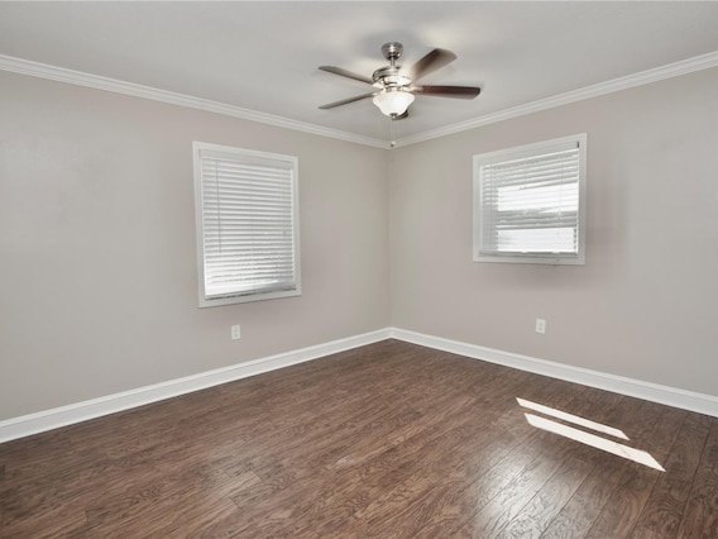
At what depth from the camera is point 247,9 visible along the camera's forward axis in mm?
2063

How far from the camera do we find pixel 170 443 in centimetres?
254

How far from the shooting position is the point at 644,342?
302 centimetres

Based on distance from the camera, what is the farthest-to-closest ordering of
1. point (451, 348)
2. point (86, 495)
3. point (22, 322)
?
1. point (451, 348)
2. point (22, 322)
3. point (86, 495)

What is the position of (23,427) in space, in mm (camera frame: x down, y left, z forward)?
(1078, 2296, 2664)

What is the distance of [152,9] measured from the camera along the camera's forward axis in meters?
2.04

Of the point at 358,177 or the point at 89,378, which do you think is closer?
the point at 89,378

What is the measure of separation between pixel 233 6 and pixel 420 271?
10.8ft

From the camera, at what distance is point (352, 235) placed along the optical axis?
15.0 feet

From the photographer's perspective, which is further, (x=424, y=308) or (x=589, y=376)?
(x=424, y=308)

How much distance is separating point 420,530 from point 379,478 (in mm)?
409

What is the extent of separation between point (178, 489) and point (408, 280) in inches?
130

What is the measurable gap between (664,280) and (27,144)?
4638 millimetres

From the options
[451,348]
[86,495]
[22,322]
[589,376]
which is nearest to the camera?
[86,495]

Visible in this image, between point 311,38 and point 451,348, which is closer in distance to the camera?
point 311,38

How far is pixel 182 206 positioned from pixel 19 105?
1.18m

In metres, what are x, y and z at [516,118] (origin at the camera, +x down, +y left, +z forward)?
(-1.44, -1.50, 3.67)

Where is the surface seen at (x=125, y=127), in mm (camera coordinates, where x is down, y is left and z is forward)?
(-1099, 1803, 3003)

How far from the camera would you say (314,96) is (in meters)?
3.30

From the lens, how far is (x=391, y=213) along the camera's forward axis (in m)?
4.93

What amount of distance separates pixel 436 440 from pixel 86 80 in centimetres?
350

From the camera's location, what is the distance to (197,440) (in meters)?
2.57

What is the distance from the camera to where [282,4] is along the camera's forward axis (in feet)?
6.63
